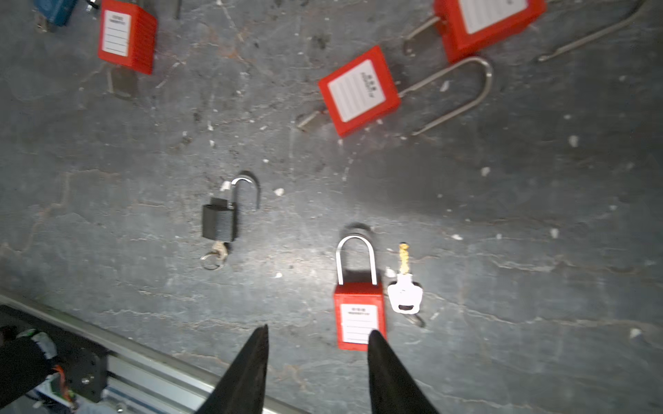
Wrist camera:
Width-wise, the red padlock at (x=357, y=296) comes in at 1.5 inches.
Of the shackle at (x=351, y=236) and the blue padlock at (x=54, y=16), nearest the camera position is the shackle.
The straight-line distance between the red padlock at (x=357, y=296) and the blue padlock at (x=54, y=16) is 14.6 inches.
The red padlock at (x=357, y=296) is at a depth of 7.0 inches.
